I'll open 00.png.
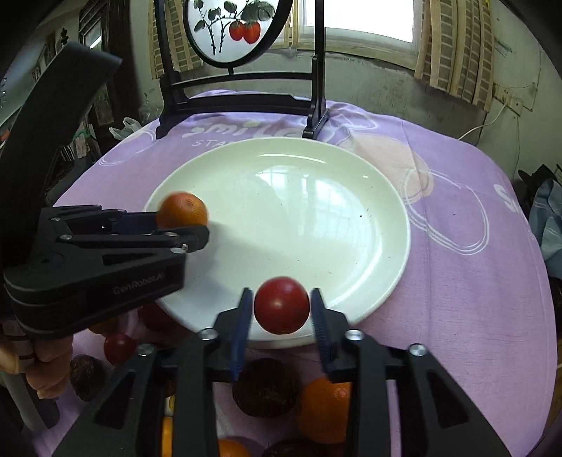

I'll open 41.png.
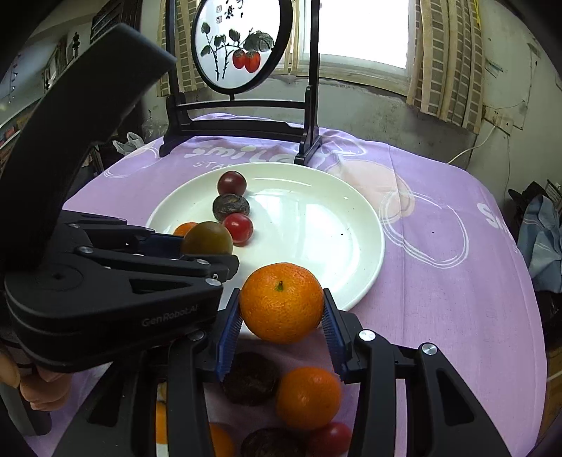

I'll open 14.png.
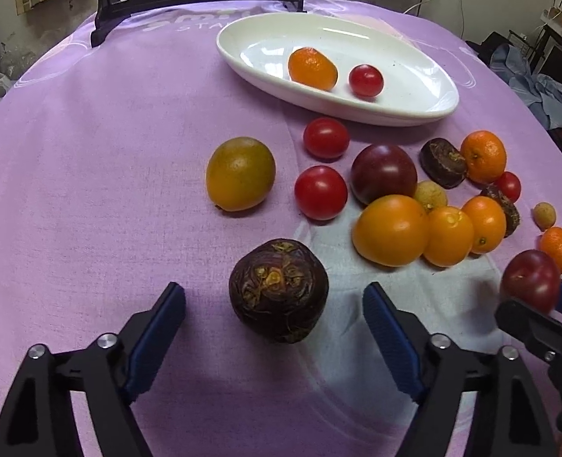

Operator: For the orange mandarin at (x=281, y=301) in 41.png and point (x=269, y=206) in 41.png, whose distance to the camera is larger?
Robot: point (x=269, y=206) in 41.png
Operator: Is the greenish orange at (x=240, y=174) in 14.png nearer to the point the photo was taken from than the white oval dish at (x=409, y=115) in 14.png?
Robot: Yes
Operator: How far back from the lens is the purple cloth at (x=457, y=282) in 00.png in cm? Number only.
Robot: 15.6
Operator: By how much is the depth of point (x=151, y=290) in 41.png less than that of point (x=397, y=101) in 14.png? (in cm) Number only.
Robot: 16.2
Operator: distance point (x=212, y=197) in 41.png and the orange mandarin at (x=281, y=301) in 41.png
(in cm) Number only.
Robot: 23.0
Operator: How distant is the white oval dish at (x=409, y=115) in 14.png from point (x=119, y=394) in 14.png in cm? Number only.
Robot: 21.1
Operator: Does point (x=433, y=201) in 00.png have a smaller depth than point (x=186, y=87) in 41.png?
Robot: Yes
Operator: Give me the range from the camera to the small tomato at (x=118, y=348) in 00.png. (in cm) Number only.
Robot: 11.3
